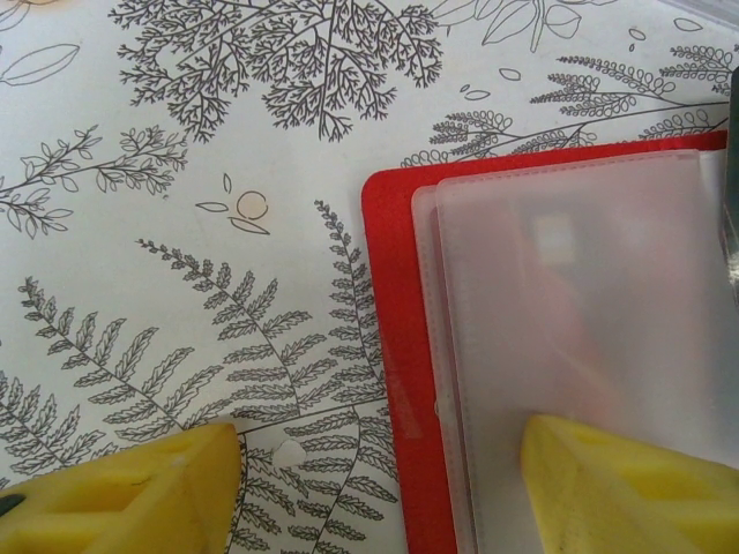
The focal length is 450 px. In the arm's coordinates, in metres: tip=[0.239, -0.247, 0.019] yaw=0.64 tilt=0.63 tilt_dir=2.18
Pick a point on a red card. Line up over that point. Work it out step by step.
Red card: pixel (388, 191)
Spot straight below the gripper: (381, 437)
Error right in the picture ≈ 0.003 m
Error up in the picture ≈ 0.055 m
Picture right, in the arm's axes = (cos(yaw), sin(yaw)) = (cos(0.64), sin(0.64)) = (0.802, 0.597)
Picture up, in the arm's axes = (-sin(yaw), cos(yaw)) = (-0.597, 0.802)
Move = error right · picture right + error up · picture up = 0.003 · (0.802, 0.597) + 0.055 · (-0.597, 0.802) = (-0.030, 0.046) m
New position = tip + move = (0.239, -0.247) + (-0.030, 0.046) = (0.209, -0.201) m
Distance to move = √((-0.030)² + 0.046²) = 0.055 m
Lined up already (within 0.02 m)? 0.055 ≥ 0.02, so no
